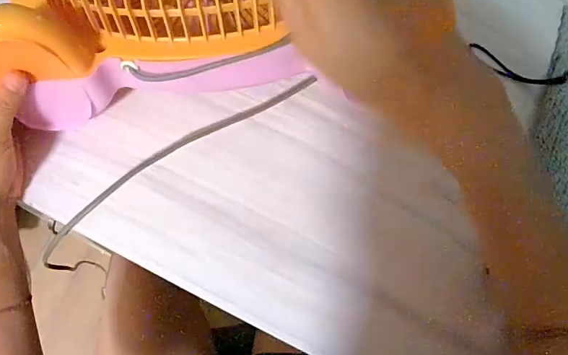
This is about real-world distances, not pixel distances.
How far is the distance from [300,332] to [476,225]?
0.158 m

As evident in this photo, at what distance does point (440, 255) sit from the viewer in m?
0.313

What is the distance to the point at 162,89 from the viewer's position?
33.2 centimetres

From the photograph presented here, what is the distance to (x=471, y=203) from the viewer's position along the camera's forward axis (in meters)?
0.324

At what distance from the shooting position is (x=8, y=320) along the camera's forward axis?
0.882 feet

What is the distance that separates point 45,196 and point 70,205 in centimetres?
2.2

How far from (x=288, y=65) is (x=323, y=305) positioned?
0.185 meters

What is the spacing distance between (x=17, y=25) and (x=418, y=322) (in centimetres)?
32.7

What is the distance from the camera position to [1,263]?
263mm

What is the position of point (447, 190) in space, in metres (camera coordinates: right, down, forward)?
(0.126, 0.005, 0.324)

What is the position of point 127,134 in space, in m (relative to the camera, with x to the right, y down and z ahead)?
(-0.116, -0.034, 0.320)

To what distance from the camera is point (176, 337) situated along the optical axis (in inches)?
19.05

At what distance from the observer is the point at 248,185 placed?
31.5 cm

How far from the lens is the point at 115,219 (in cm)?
29.8

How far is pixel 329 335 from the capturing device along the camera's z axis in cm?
29.4

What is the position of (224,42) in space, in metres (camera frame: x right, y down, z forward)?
(-0.033, -0.084, 0.265)
